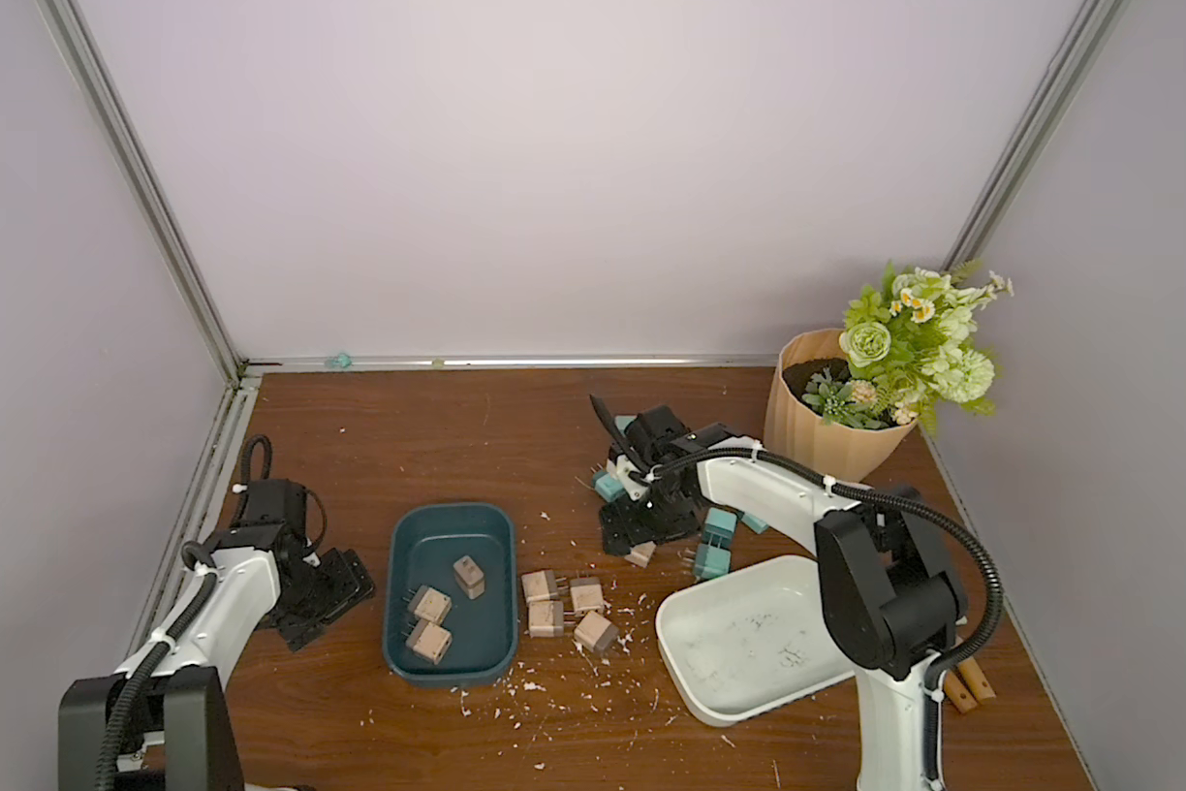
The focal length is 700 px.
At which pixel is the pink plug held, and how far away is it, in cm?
(429, 602), 91.6 cm
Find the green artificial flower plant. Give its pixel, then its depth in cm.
(906, 343), 87.1 cm
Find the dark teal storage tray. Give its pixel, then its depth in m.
(427, 541), 0.995 m
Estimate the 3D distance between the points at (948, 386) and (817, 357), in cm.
23.4
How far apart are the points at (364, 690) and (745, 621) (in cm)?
49.9
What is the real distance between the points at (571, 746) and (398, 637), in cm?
25.1
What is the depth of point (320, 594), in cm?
77.3
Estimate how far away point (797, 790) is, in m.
0.801
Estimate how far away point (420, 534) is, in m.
0.985
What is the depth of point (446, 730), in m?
0.846
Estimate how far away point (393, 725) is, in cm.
85.3
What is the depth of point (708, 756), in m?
0.823
